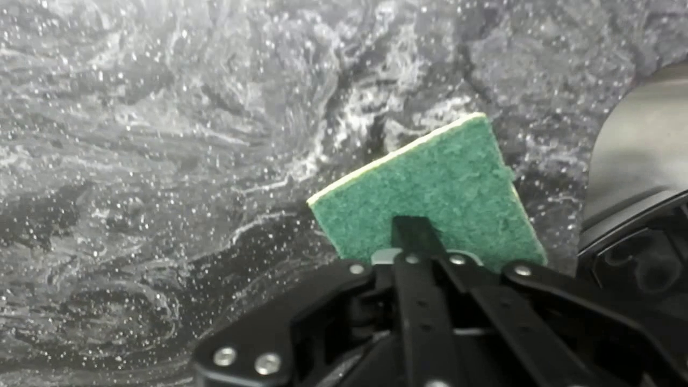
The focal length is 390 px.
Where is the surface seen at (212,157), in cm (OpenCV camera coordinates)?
(-5.9, -1.7, 17.8)

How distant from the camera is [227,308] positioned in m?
0.20

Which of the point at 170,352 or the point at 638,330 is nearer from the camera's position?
the point at 638,330

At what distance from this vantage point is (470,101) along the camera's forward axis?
16.0 cm

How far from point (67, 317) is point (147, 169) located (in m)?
0.10

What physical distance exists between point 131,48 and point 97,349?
6.38 inches

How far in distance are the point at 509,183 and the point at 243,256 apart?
0.409 feet

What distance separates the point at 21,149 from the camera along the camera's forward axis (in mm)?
185

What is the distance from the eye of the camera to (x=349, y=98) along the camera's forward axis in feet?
0.54

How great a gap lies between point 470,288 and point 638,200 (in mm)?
260

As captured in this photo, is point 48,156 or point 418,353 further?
point 48,156

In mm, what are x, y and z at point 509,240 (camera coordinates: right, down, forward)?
(68, 19, 161)

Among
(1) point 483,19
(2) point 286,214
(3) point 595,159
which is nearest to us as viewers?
(1) point 483,19

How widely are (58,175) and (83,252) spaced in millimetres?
40

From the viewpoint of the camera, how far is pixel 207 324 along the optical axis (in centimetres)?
20.5

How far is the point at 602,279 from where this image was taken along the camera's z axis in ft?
1.05

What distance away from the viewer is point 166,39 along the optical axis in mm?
164

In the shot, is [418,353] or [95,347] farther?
[95,347]

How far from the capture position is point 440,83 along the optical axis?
15.9cm

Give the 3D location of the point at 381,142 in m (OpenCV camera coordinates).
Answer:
(0.016, -0.023, 0.168)

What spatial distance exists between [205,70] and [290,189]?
6.2 centimetres

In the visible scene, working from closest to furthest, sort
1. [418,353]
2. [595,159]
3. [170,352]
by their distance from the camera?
[418,353]
[170,352]
[595,159]

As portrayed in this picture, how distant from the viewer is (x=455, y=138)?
0.489 ft
